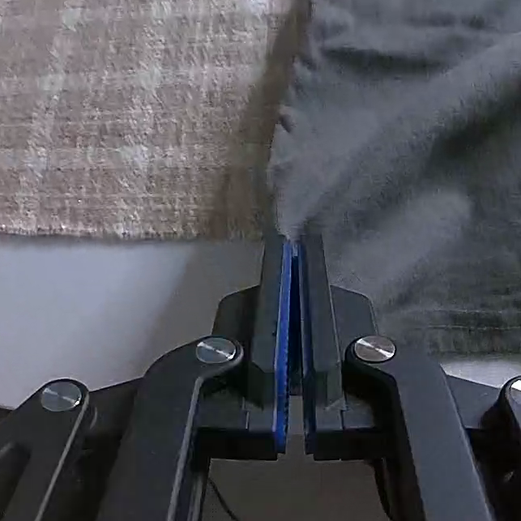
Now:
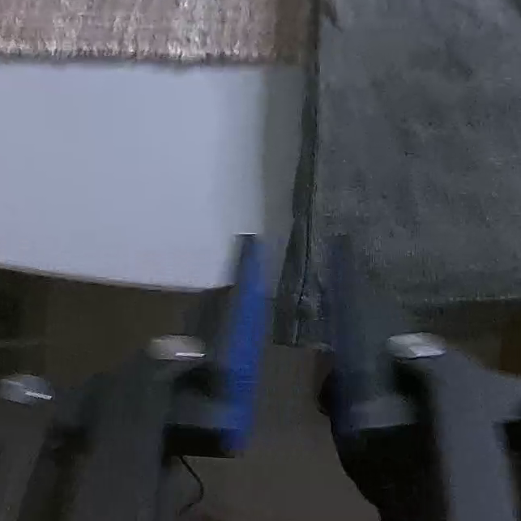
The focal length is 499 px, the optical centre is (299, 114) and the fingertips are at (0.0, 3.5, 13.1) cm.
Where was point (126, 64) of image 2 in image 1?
[190, 243]
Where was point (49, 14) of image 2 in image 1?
[111, 197]
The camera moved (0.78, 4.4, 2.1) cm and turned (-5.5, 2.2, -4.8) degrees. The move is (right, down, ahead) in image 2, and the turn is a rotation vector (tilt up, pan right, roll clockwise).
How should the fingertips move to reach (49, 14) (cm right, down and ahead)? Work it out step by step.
Same point in image 1: (111, 197)
Lens distortion: too large to triangulate
Depth ≈ 16.2 cm
Right of the camera ≈ -9.1 cm
Down from the camera ≈ -3.6 cm
Offset = (right, down, depth) - fingertips = (-9.1, -3.6, 16.2) - (0.0, 3.5, 13.1) = (-9.1, -7.1, 3.1) cm
Would closing now pinch that exact spot? no
